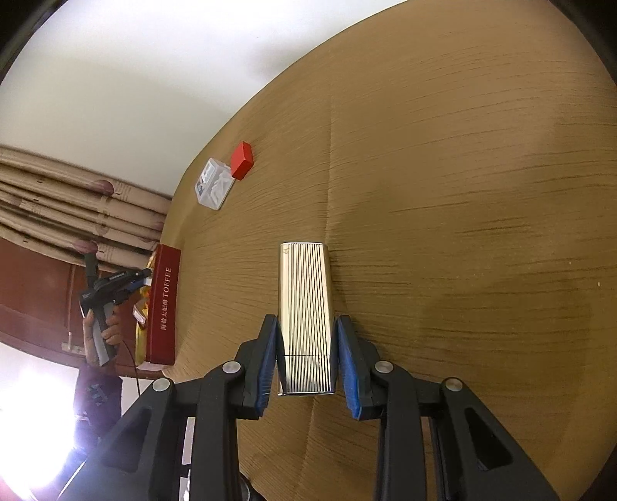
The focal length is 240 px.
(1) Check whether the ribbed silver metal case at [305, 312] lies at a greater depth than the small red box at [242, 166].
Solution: No.
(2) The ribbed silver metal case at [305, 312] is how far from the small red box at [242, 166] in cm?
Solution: About 23.9 cm.
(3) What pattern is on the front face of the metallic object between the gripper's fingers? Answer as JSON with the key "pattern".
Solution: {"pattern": "parallel lengthwise ridges"}
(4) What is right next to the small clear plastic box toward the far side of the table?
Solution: A small red block is right next to the clear plastic box.
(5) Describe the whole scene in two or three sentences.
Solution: A black gripper with blue-lined fingers is positioned around a shiny, ribbed metallic case on a brown wood-grain table. Farther away on the table are a small clear box and a red block, and at the left a hand holds another black device near a red box labelled TOFFEE. Beige curtains and a pale wall are in the background.
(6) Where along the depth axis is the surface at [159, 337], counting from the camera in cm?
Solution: About 33.7 cm.
